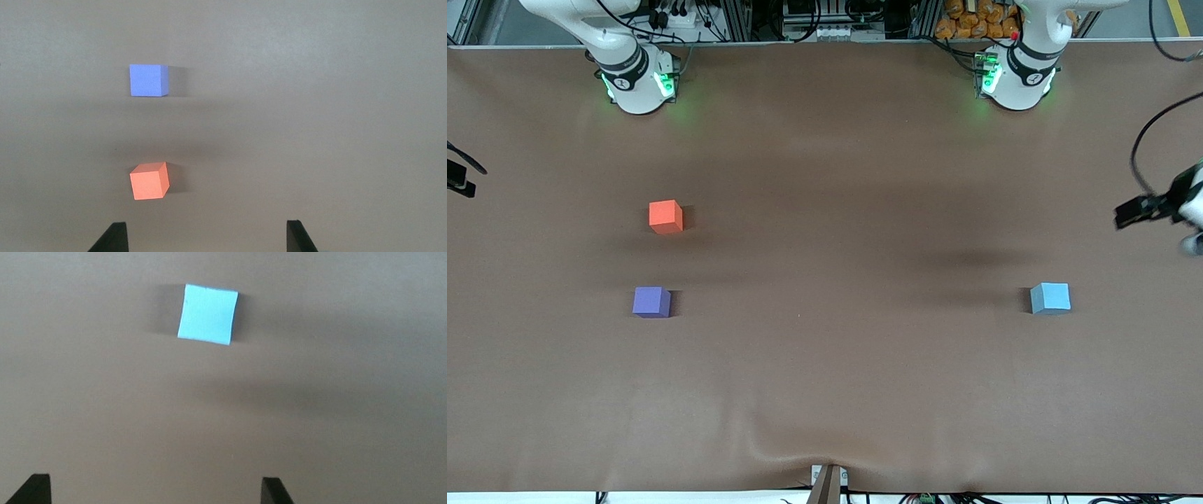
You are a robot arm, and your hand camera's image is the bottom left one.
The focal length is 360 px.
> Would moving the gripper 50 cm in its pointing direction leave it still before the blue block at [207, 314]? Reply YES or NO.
NO
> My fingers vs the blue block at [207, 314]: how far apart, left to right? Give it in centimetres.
right 4.2 cm
